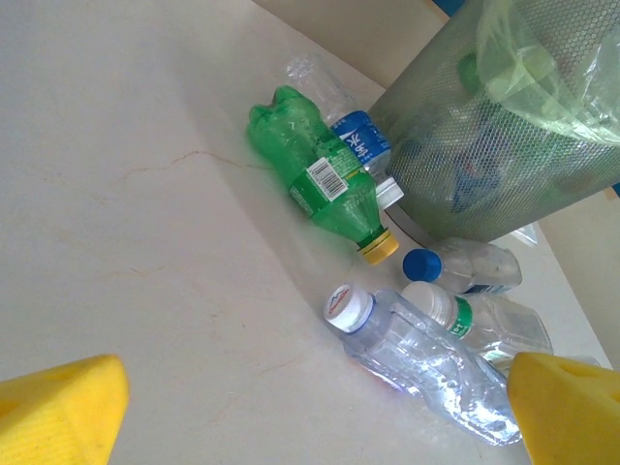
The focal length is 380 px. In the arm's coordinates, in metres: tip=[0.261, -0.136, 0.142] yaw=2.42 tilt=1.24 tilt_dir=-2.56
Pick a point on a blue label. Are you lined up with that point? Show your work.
Blue label: pixel (356, 130)
Spot straight below the gripper: (143, 452)
Offset right in the image ~ 0.095 m
Offset up in the image ~ 0.251 m
Image right, in the arm's axes = (cos(yaw), sin(yaw)) = (cos(2.42), sin(2.42)) = (-0.751, 0.661)
Image up, in the arm's axes = (-sin(yaw), cos(yaw)) = (-0.661, -0.751)
Move = offset right * image right + offset up * image up = 0.095 * (-0.751, 0.661) + 0.251 * (-0.661, -0.751) = (-0.237, -0.126) m
Target = tip + move = (0.261, -0.136) + (-0.237, -0.126) = (0.024, -0.262) m
Length of the move = sqrt((-0.237)**2 + (-0.126)**2) = 0.268 m
Lined up (within 0.02 m)? 0.268 >= 0.02, so no
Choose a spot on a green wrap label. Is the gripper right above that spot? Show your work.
Green wrap label: pixel (461, 326)
Spot straight below the gripper: (143, 452)
Offset right in the image ~ 0.213 m
Offset up in the image ~ 0.106 m
Image right, in the arm's axes = (cos(yaw), sin(yaw)) = (cos(2.42), sin(2.42)) = (-0.751, 0.661)
Image up, in the arm's axes = (-sin(yaw), cos(yaw)) = (-0.661, -0.751)
Move = offset right * image right + offset up * image up = 0.213 * (-0.751, 0.661) + 0.106 * (-0.661, -0.751) = (-0.230, 0.061) m
Target = tip + move = (0.261, -0.136) + (-0.230, 0.061) = (0.031, -0.075) m
Length of the move = sqrt((-0.230)**2 + 0.061**2) = 0.238 m
Lined up (within 0.02 m)? 0.238 >= 0.02, so no
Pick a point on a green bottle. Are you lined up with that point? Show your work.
Green bottle: pixel (317, 167)
Spot straight below the gripper: (143, 452)
Offset right in the image ~ 0.059 m
Offset up in the image ~ 0.188 m
Image right, in the arm's axes = (cos(yaw), sin(yaw)) = (cos(2.42), sin(2.42)) = (-0.751, 0.661)
Image up, in the arm's axes = (-sin(yaw), cos(yaw)) = (-0.661, -0.751)
Move = offset right * image right + offset up * image up = 0.059 * (-0.751, 0.661) + 0.188 * (-0.661, -0.751) = (-0.169, -0.102) m
Target = tip + move = (0.261, -0.136) + (-0.169, -0.102) = (0.092, -0.238) m
Length of the move = sqrt((-0.169)**2 + (-0.102)**2) = 0.197 m
Lined up (within 0.02 m)? 0.197 >= 0.02, so no
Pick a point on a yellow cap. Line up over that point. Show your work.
Yellow cap: pixel (384, 246)
Spot straight below the gripper: (143, 452)
Offset right in the image ~ 0.133 m
Offset up in the image ~ 0.152 m
Image right, in the arm's axes = (cos(yaw), sin(yaw)) = (cos(2.42), sin(2.42)) = (-0.751, 0.661)
Image up, in the arm's axes = (-sin(yaw), cos(yaw)) = (-0.661, -0.751)
Move = offset right * image right + offset up * image up = 0.133 * (-0.751, 0.661) + 0.152 * (-0.661, -0.751) = (-0.200, -0.026) m
Target = tip + move = (0.261, -0.136) + (-0.200, -0.026) = (0.061, -0.162) m
Length of the move = sqrt((-0.200)**2 + (-0.026)**2) = 0.202 m
Lined up already (within 0.02 m)? 0.202 >= 0.02, so no
